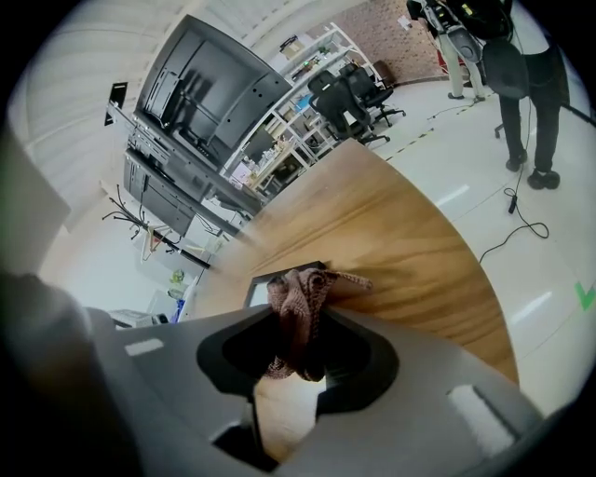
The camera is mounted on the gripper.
**At what distance from the camera does the point at (x=377, y=269) appear? Measure in centimetres.**
11.8

**How far off is the point at (x=360, y=115) from whoever took this picture? Measure in centimetres.**
125.0

**What depth would a depth sensor at the camera report for the point at (x=278, y=260)? Measure in centimetres.**
25.4

**Say which is nearer to the lens: the point at (x=185, y=317) or the point at (x=184, y=172).**
point at (x=184, y=172)

**Can you estimate how far the point at (x=377, y=269) is from the point at (x=397, y=243)? Measure in centimetres.**
3.1

